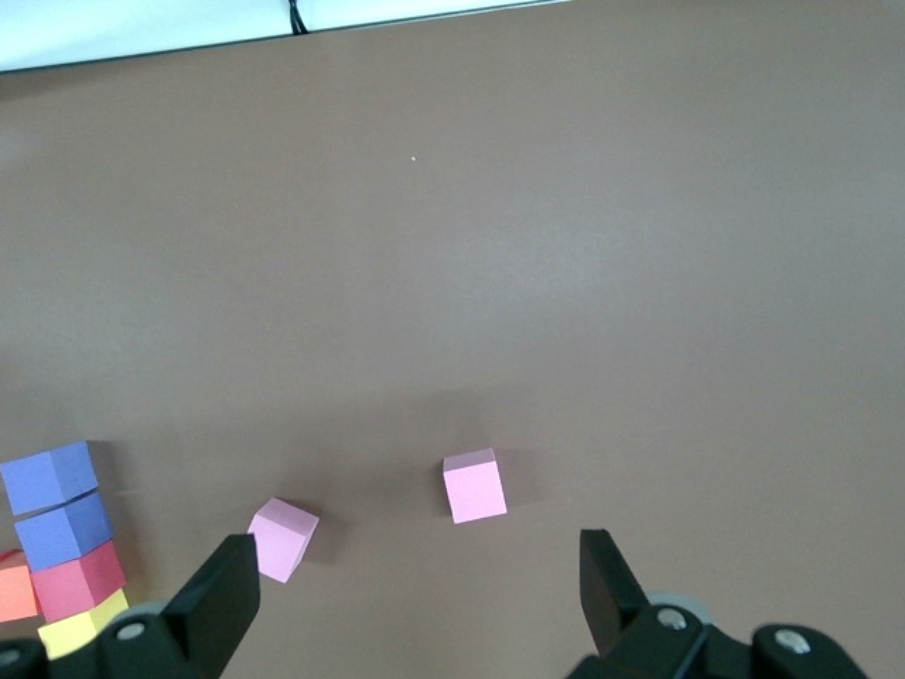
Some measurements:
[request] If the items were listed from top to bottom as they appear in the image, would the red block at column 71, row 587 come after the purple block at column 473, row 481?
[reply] Yes.
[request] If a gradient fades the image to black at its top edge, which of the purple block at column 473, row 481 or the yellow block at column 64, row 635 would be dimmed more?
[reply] The purple block.
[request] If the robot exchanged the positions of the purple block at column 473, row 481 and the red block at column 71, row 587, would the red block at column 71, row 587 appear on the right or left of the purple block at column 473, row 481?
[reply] Right.
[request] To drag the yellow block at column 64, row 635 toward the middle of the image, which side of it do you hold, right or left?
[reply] Right.
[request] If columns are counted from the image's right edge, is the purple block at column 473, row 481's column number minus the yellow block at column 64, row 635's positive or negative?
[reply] Negative.
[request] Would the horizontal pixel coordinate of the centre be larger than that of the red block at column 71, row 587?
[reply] Yes.
